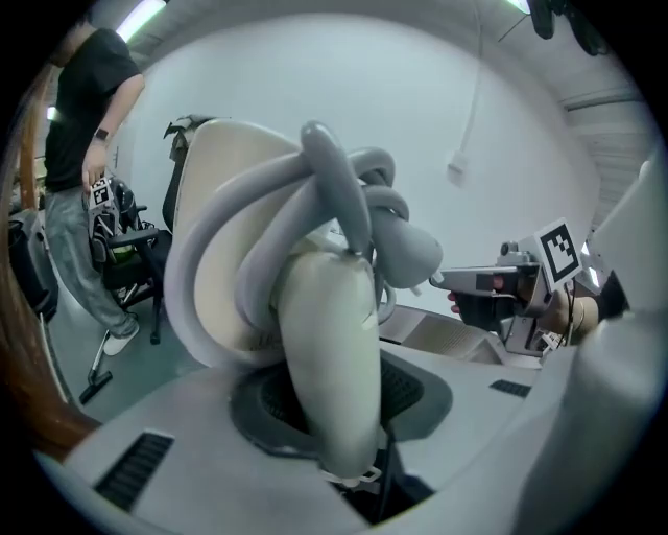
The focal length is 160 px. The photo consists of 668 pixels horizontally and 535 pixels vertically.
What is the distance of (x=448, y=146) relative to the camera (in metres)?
0.575

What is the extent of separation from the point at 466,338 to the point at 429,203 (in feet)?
2.176

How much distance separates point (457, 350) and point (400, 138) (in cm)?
101.8

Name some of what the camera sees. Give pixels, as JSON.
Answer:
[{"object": "close hair dryer", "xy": [329, 345]}]

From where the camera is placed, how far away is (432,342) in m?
0.624

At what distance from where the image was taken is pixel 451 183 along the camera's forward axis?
64.9cm

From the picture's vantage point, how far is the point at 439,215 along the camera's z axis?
0.733m

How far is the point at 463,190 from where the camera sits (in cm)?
64.8

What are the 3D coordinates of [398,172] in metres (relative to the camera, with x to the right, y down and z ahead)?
(0.311, -0.456, 0.682)

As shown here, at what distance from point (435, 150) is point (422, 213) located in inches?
13.09

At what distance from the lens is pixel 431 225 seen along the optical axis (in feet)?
2.498

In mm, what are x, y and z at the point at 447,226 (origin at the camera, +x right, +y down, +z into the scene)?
(616, -215, 747)

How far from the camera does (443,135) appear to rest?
1.822 ft

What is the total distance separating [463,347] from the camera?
0.520m
